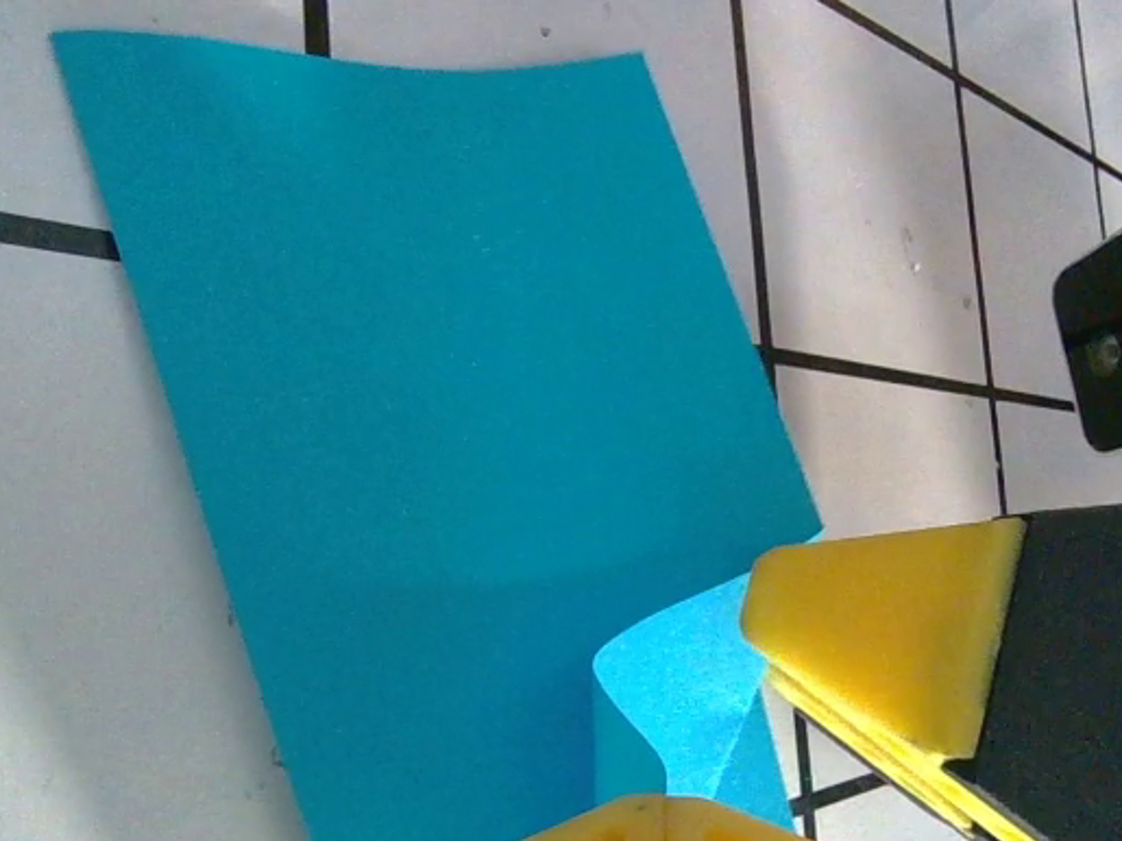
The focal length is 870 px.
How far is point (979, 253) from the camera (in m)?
0.263
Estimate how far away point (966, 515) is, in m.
0.243
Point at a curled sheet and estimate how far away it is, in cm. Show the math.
Pixel: (476, 412)
Edges: (359, 66), (598, 783)
Span in the image = √((598 − 359)² + (783 − 66)²) = 756 px
Real span ≈ 12.7 cm
Distance from the camera = focal length × real span / span in the image = 870 × 12.7 / 756 = 14.6 cm
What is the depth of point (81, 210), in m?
0.111
